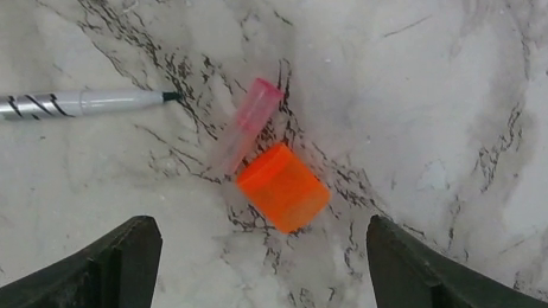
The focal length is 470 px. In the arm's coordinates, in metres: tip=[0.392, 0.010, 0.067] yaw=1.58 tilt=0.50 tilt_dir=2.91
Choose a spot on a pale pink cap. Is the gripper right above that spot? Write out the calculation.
Pale pink cap: at (246, 124)
Spot straight below the gripper: (251, 178)
Offset right in the picture: about -0.001 m
Offset up in the picture: about 0.019 m
Picture right, in the arm's axes = (cos(yaw), sin(yaw)) = (cos(1.58), sin(1.58)) = (-0.009, 1.000)
Picture up, in the arm's axes = (-sin(yaw), cos(yaw)) = (-1.000, -0.009)
Move = offset right * picture right + offset up * picture up = -0.001 * (-0.009, 1.000) + 0.019 * (-1.000, -0.009) = (-0.019, -0.001) m
New position = tip + move = (0.392, 0.010) + (-0.019, -0.001) = (0.373, 0.009) m
Length of the move = sqrt((-0.019)^2 + (-0.001)^2) = 0.019 m
Lined up (within 0.02 m)? 0.019 < 0.02, so yes
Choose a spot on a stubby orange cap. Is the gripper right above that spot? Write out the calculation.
Stubby orange cap: at (282, 187)
Spot straight below the gripper: (251, 178)
Offset right in the picture: about 0.012 m
Offset up in the picture: about -0.004 m
Picture right, in the arm's axes = (cos(yaw), sin(yaw)) = (cos(1.58), sin(1.58)) = (-0.009, 1.000)
Picture up, in the arm's axes = (-sin(yaw), cos(yaw)) = (-1.000, -0.009)
Move = offset right * picture right + offset up * picture up = 0.012 * (-0.009, 1.000) + (-0.004) * (-1.000, -0.009) = (0.004, 0.012) m
New position = tip + move = (0.392, 0.010) + (0.004, 0.012) = (0.396, 0.022) m
Length of the move = sqrt(0.004^2 + 0.012^2) = 0.013 m
Lined up (within 0.02 m)? 0.013 < 0.02, so yes
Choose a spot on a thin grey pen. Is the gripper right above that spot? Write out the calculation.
Thin grey pen: at (26, 104)
Spot straight below the gripper: (251, 178)
Offset right in the picture: about -0.081 m
Offset up in the picture: about 0.034 m
Picture right, in the arm's axes = (cos(yaw), sin(yaw)) = (cos(1.58), sin(1.58)) = (-0.009, 1.000)
Picture up, in the arm's axes = (-sin(yaw), cos(yaw)) = (-1.000, -0.009)
Move = offset right * picture right + offset up * picture up = -0.081 * (-0.009, 1.000) + 0.034 * (-1.000, -0.009) = (-0.033, -0.081) m
New position = tip + move = (0.392, 0.010) + (-0.033, -0.081) = (0.359, -0.071) m
Length of the move = sqrt((-0.033)^2 + (-0.081)^2) = 0.087 m
Lined up (within 0.02 m)? 0.087 >= 0.02, so no
